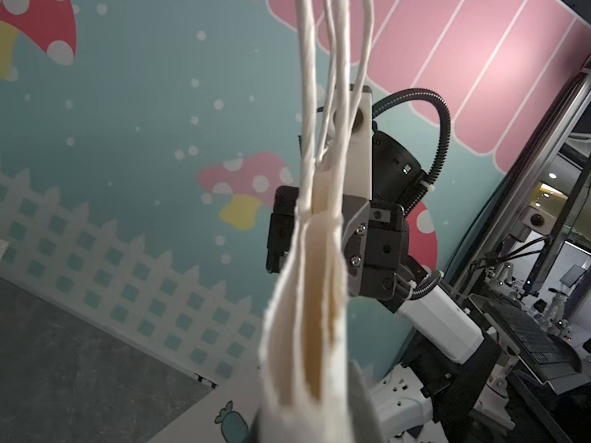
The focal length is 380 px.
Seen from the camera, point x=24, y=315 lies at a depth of 67.0 cm.
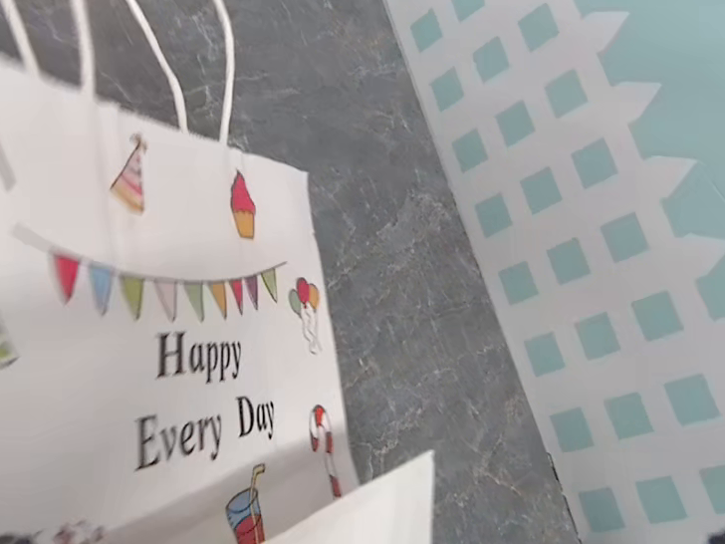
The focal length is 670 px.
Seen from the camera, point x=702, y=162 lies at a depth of 48.5 cm.
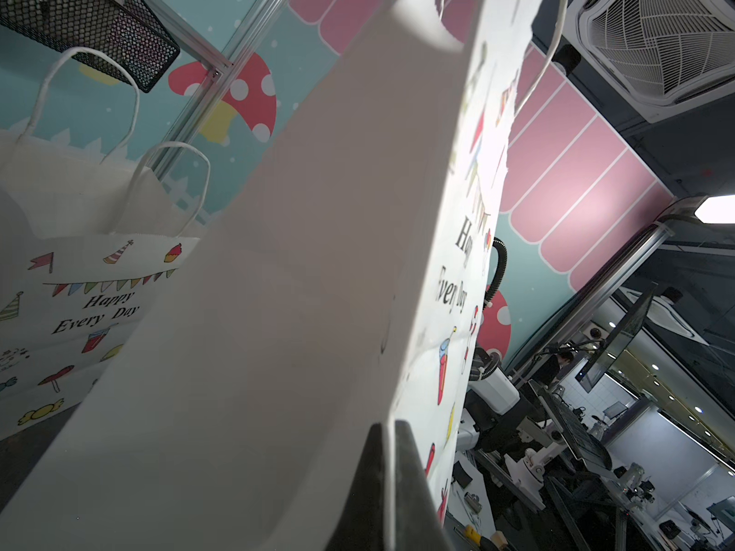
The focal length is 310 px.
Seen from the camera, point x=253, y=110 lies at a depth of 77.5 cm.
